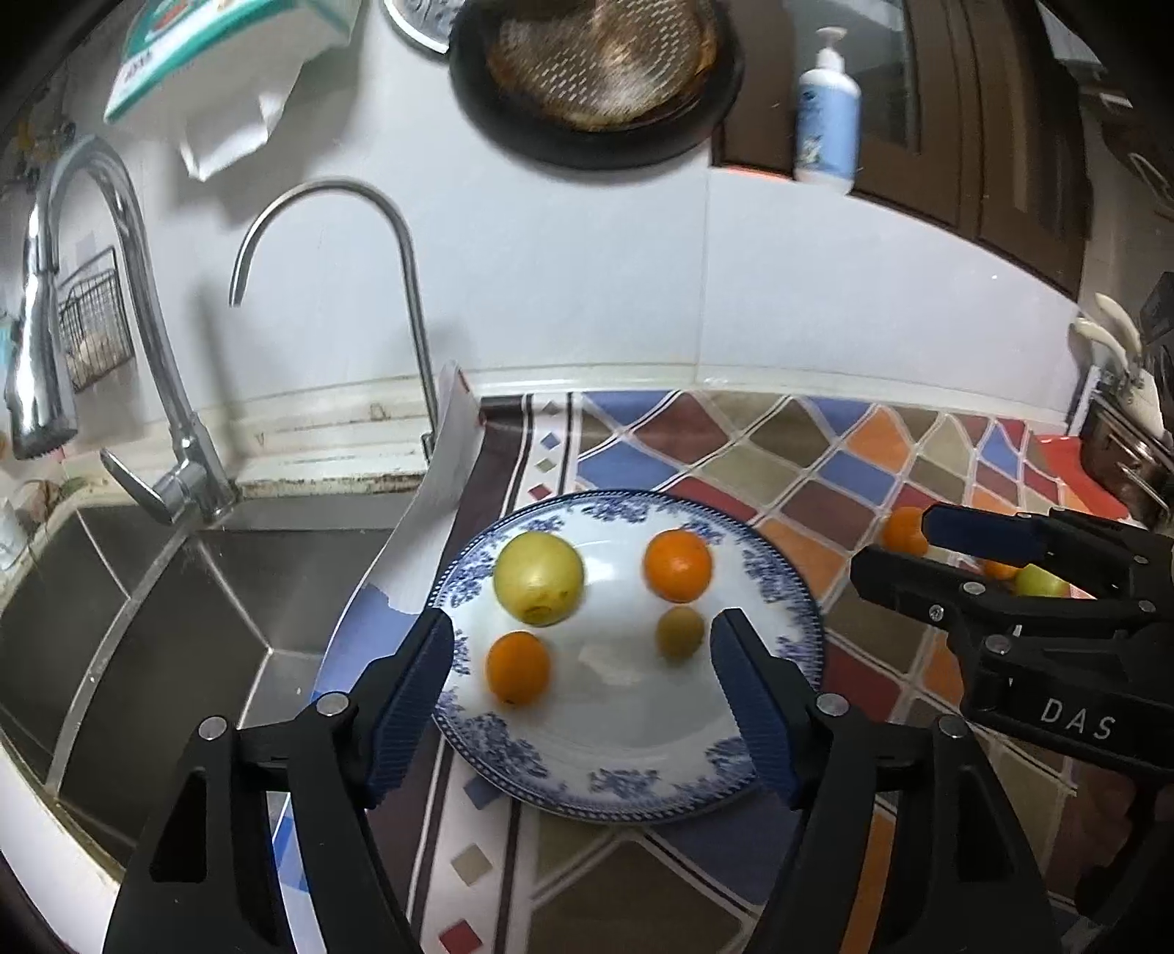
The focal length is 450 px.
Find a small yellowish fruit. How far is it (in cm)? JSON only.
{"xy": [681, 633], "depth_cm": 21.0}
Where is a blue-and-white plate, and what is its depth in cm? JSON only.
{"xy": [632, 778], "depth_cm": 16.2}
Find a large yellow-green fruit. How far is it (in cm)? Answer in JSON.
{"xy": [540, 578], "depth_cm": 21.7}
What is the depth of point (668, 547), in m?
0.240
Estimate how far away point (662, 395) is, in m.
0.384
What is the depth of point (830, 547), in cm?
28.4
